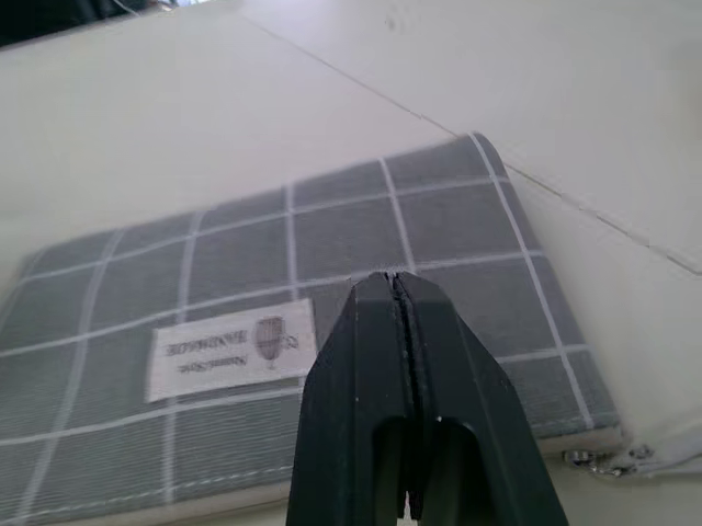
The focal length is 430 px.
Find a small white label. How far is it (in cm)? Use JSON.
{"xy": [257, 345], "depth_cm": 13.2}
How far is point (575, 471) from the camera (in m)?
0.113
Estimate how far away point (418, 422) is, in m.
0.060
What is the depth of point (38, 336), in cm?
16.0
